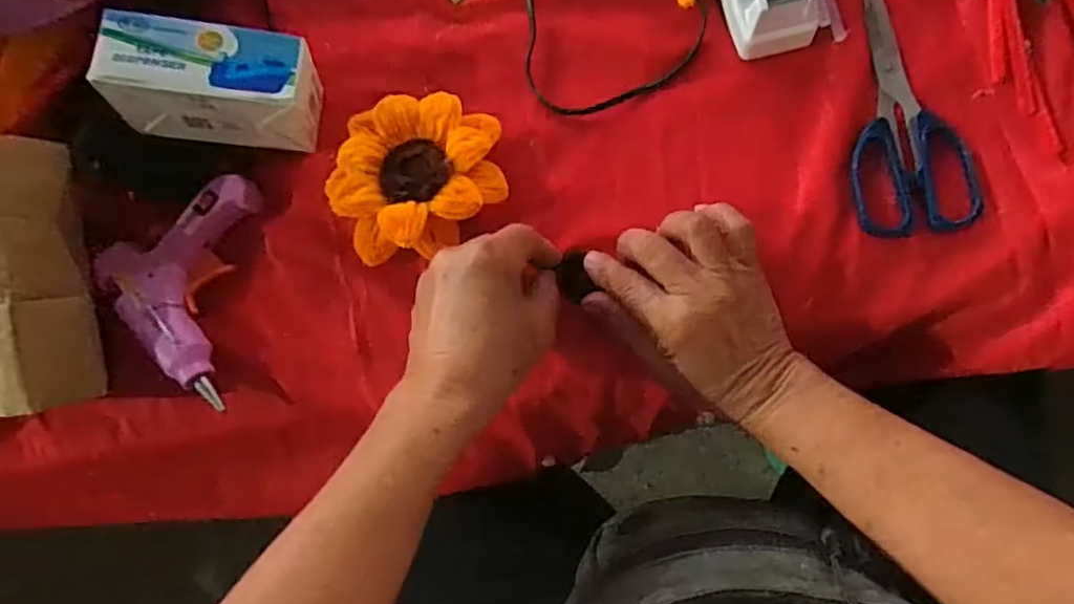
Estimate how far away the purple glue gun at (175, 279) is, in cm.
40.2
